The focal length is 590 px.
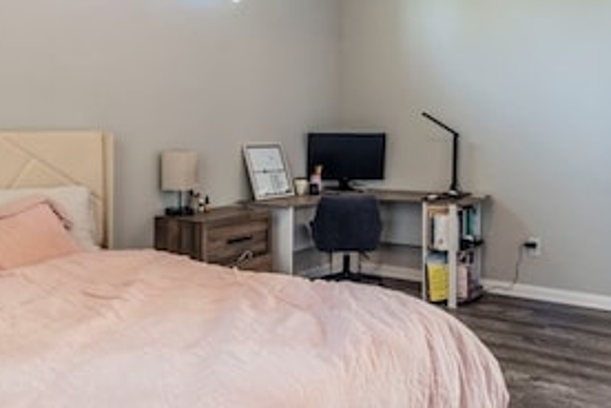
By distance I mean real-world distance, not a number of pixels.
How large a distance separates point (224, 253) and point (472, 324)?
5.68 feet

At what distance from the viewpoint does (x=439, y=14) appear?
15.9ft

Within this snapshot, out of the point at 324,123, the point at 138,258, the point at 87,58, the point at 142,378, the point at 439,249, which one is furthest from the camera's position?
the point at 324,123

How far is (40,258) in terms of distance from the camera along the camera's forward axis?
260cm

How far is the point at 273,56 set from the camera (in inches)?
186

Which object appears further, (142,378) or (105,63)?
(105,63)

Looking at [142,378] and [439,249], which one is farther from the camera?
[439,249]

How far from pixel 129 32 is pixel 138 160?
0.80m

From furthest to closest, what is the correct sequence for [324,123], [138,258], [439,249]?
1. [324,123]
2. [439,249]
3. [138,258]

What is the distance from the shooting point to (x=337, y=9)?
17.6 ft

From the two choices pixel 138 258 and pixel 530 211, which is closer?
pixel 138 258

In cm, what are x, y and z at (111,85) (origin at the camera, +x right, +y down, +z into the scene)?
(-116, -73, 355)

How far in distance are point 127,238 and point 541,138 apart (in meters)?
3.11

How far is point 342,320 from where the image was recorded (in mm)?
1827

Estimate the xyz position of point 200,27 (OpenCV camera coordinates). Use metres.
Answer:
(-0.73, -1.25, 4.06)

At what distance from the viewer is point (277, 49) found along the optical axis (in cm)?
475

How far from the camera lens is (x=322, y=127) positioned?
5.32 meters

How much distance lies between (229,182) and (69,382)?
10.1ft

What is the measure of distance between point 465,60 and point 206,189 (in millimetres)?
2368

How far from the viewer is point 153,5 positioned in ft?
12.2

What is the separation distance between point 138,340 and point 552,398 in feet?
7.04

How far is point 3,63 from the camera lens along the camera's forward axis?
3030 mm

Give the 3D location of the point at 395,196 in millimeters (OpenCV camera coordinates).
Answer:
(739, -88, 4763)
